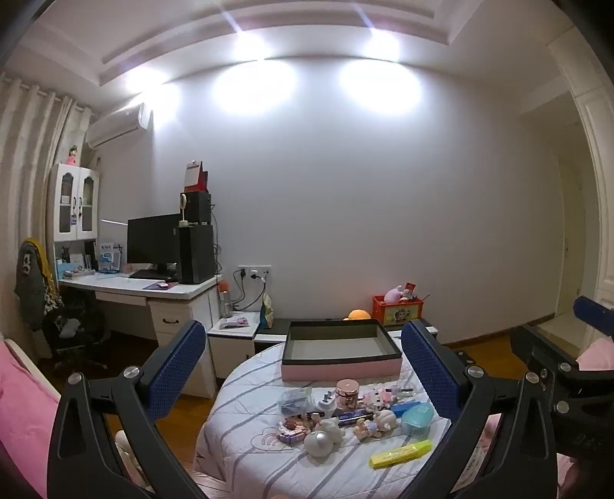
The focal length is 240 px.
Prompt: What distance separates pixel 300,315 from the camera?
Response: In this image, the depth of pixel 300,315 is roughly 168 cm.

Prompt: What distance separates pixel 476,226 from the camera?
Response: In this image, the depth of pixel 476,226 is roughly 158 cm.

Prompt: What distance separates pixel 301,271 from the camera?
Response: In this image, the depth of pixel 301,271 is roughly 165 cm.

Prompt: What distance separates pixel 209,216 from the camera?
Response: In this image, the depth of pixel 209,216 is roughly 152 cm.

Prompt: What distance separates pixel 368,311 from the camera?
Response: In this image, the depth of pixel 368,311 is roughly 165 cm.

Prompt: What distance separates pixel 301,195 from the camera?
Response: In this image, the depth of pixel 301,195 is roughly 161 cm.

